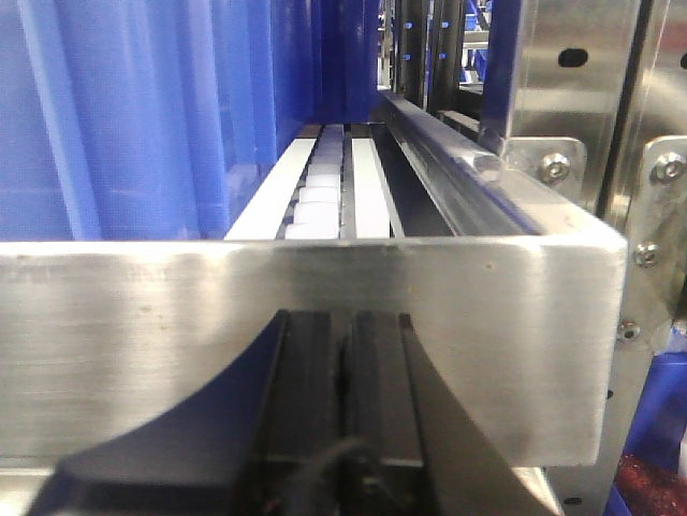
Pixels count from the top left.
- How far from the camera would you say the steel beam at 215,312 is? Roughly is fine.
- About 15 cm.
- Tell me which of the spot at 111,173 and the spot at 275,132 sits nearer to the lens.
- The spot at 111,173.
- What's the length of the vector from the steel beam at 215,312 to the blue bin wall at 150,119? Roughly is fine.
- About 7 cm.
- What's the distance from my viewpoint to the spot at 455,364? Roughly is fine.
- About 16 cm.
- Tell me the distance from the camera to the spot at 159,309. Roughly is fine.
- About 15 cm.
- Taking depth into account, what's the distance between the spot at 455,364 and the spot at 685,77? Roughly is fine.
- About 18 cm.
- Order the blue bin wall at 150,119 and the spot at 685,77 by distance to the camera: which is closest?
- The blue bin wall at 150,119.
- How far away from the viewer does the spot at 596,260 sit? Roughly is fine.
- About 16 cm.
